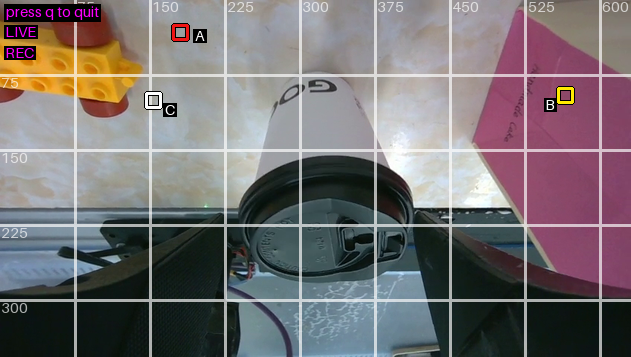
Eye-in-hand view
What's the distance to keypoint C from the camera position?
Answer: 231 mm
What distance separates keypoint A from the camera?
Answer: 197 mm
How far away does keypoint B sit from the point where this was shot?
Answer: 168 mm
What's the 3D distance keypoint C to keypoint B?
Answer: 258 mm
